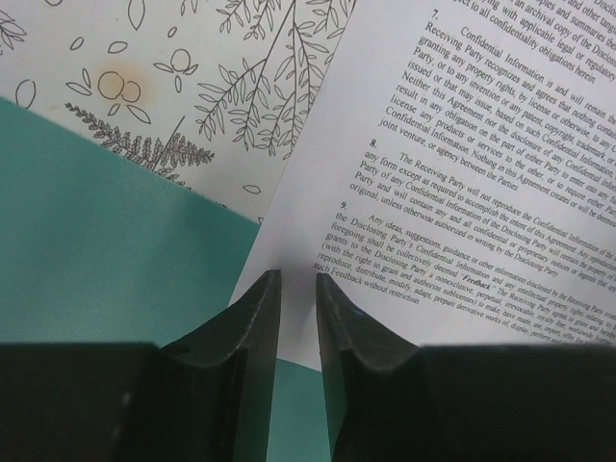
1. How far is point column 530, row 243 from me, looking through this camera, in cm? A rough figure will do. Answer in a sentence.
Point column 530, row 243 appears at a camera distance of 16 cm.
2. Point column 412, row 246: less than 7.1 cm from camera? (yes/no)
No.
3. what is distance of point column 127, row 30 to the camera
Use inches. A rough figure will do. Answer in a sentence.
Along the camera's viewing axis, point column 127, row 30 is 5 in out.
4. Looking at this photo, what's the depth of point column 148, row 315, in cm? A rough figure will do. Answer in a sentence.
Point column 148, row 315 has a depth from the camera of 15 cm.
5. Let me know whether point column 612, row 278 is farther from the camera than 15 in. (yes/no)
No.
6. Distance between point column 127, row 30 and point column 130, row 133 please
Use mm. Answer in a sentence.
From point column 127, row 30 to point column 130, row 133 it is 32 mm.
